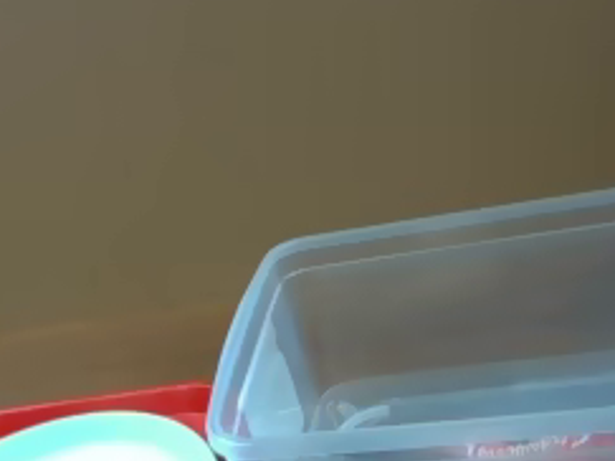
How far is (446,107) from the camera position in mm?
582

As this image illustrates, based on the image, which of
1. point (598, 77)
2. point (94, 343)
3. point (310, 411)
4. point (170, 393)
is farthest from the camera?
point (94, 343)

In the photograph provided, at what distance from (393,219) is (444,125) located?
76 mm

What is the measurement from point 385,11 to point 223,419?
352 millimetres

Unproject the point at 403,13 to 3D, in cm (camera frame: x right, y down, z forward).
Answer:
(6.1, -14.0, 56.2)

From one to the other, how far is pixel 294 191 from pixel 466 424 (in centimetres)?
37.0

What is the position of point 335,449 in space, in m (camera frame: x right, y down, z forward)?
(0.009, 0.071, 0.264)

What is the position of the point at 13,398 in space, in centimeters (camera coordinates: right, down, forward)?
(-20.8, 11.9, 55.7)

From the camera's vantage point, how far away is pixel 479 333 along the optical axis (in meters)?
0.440

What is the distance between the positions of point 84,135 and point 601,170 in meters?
0.368

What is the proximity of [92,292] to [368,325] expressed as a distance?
0.987 ft

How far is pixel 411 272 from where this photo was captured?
0.424 meters

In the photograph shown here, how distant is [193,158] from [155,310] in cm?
12.9

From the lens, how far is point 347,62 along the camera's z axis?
57.6cm

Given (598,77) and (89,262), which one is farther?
(89,262)

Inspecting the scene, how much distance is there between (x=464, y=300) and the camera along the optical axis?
0.431 meters

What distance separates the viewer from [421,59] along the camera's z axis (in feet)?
1.876

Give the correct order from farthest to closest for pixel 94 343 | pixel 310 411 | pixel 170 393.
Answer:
pixel 94 343 > pixel 170 393 > pixel 310 411

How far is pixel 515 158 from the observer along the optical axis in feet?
1.936

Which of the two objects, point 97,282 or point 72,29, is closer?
point 72,29

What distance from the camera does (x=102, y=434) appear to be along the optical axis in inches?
18.15

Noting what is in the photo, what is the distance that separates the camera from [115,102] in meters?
0.599

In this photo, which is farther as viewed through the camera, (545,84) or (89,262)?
(89,262)
